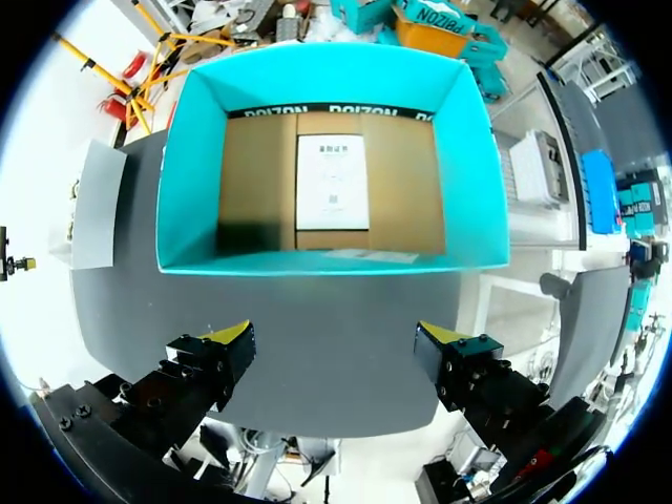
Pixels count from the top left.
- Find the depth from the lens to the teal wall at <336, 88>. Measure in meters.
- 0.28 meters.
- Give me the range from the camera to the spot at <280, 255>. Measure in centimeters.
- 29 centimeters.
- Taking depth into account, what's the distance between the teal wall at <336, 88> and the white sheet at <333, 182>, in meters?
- 0.16 meters.
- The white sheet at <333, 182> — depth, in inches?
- 14 inches.
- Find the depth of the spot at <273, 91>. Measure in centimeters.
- 28 centimeters.
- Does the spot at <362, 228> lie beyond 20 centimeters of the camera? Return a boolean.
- True
